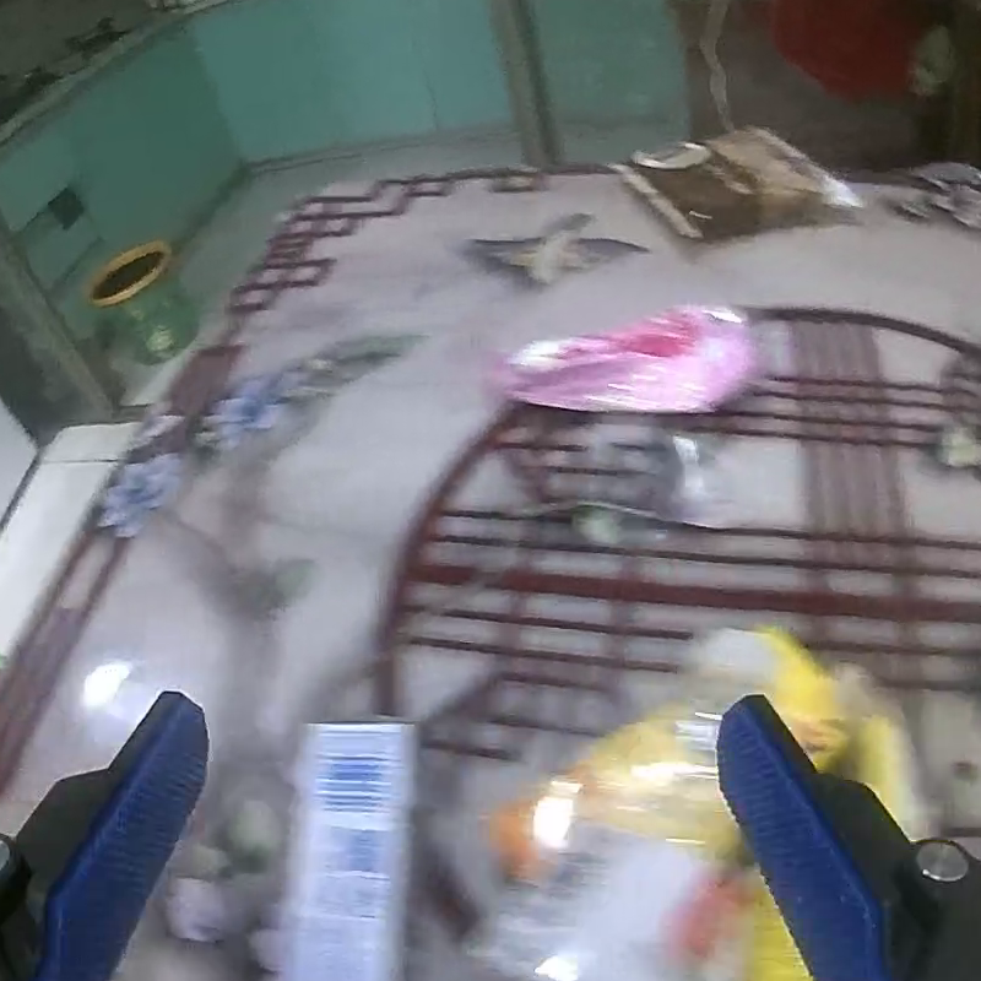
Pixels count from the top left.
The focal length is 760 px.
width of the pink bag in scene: 47mm.
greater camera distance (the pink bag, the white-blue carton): The pink bag.
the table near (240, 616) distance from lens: 377mm.
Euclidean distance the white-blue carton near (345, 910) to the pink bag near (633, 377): 300mm.
